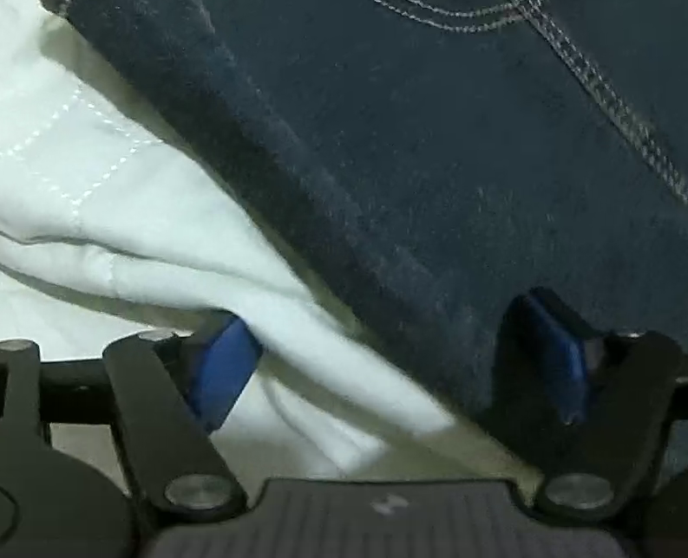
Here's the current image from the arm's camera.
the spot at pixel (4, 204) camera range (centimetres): 14
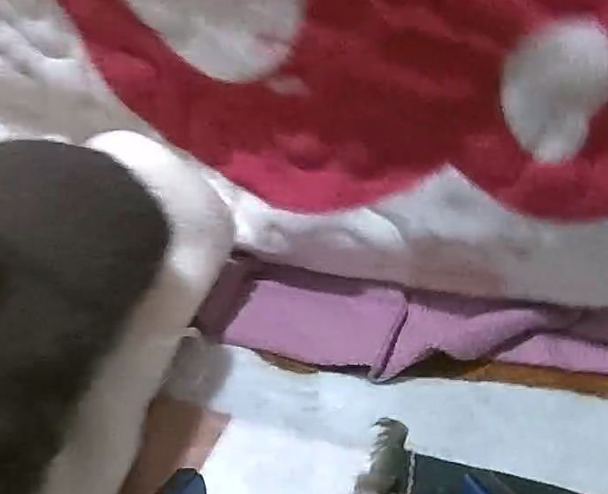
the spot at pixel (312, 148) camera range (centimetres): 21
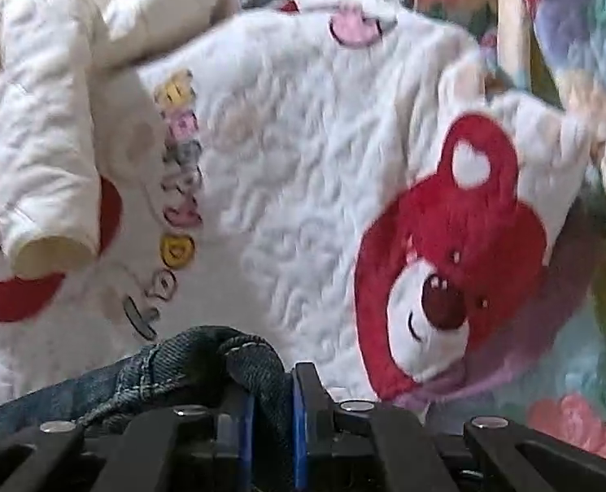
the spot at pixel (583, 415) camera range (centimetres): 50
